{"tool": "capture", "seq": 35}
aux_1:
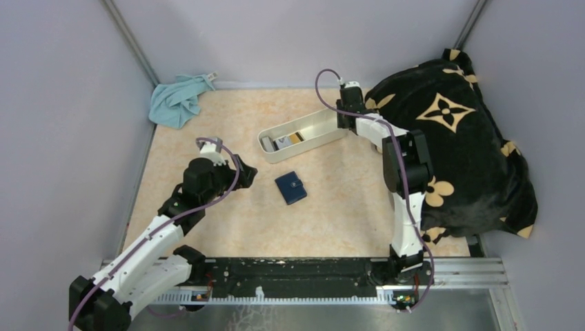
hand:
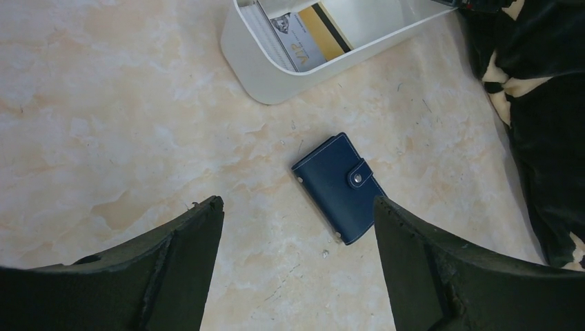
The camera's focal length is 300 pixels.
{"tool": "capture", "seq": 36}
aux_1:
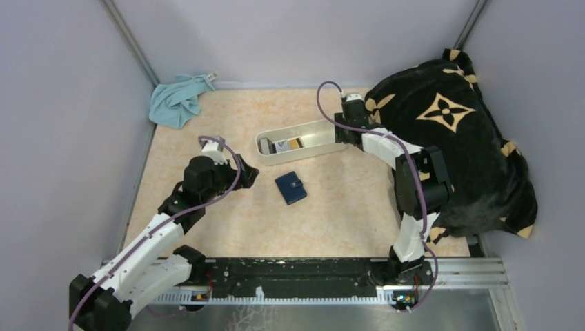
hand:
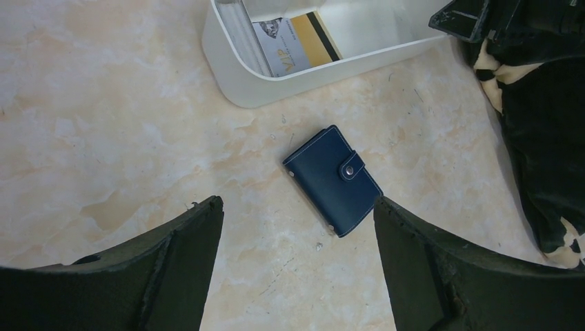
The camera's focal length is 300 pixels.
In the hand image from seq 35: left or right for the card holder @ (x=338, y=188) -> right
